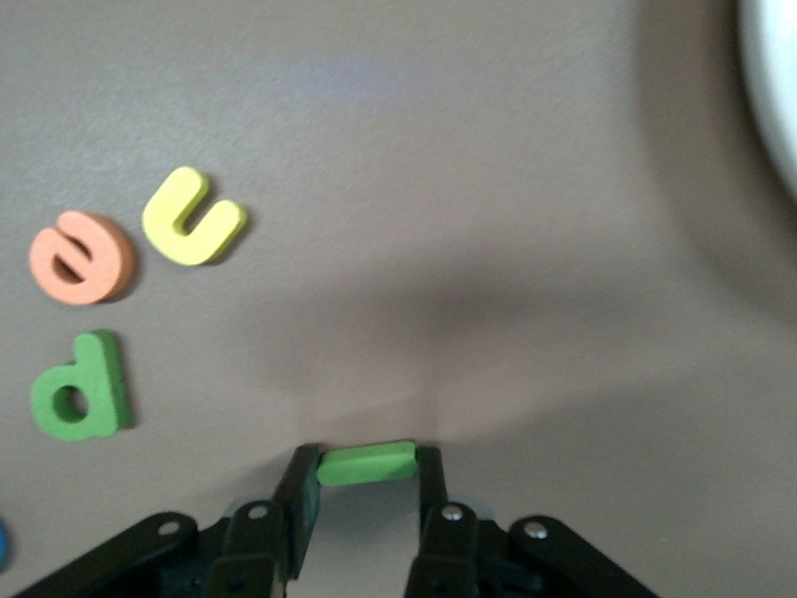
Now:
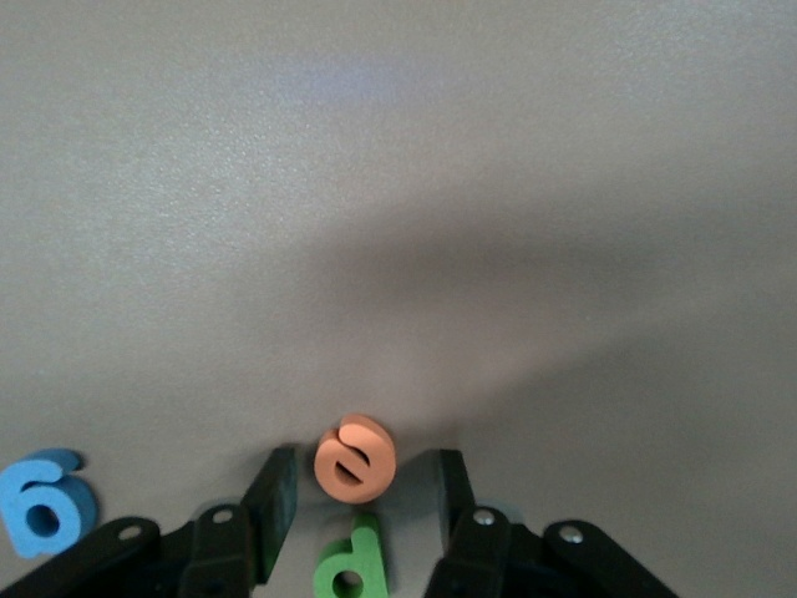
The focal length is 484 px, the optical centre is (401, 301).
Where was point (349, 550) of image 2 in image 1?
[76, 364]
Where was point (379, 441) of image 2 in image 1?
[104, 236]
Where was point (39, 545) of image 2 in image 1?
out of view
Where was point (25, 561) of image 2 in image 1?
out of view
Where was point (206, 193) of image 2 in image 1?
out of view
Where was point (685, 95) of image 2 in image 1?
out of view
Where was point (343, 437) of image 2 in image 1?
[65, 230]
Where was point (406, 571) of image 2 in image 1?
[149, 401]
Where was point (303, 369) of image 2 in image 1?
[36, 163]
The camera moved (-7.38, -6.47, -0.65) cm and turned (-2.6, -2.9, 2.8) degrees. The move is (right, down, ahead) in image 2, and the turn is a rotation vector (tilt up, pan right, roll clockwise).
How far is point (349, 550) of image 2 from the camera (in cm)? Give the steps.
In image 1: (76, 364)
Lens distortion: small
Corrected for the turn = (76, 364) rotated by (2.6, 2.9, -2.8) degrees = (115, 355)
Disparity in x = 115 - 349 = -234 px
Pixels from centre = 115 - 401 = -286 px
Depth = (focal length × move right - pixels from centre × move ahead) / disparity = (484 × (-7.38) - (-286) × (-0.65)) / (-234) = (-3571.92 - 185.9) / (-234) = -3757.82 / (-234) = 16.1 cm
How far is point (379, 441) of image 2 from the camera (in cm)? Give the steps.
In image 1: (104, 236)
Lens distortion: small
Corrected for the turn = (104, 236) rotated by (2.6, 2.9, -2.8) degrees = (132, 229)
Disparity in x = 132 - 379 = -247 px
Pixels from centre = 132 - 401 = -269 px
Depth = (focal length × move right - pixels from centre × move ahead) / disparity = (484 × (-7.38) - (-269) × (-0.65)) / (-247) = (-3571.92 - 174.85) / (-247) = -3746.77 / (-247) = 15.2 cm
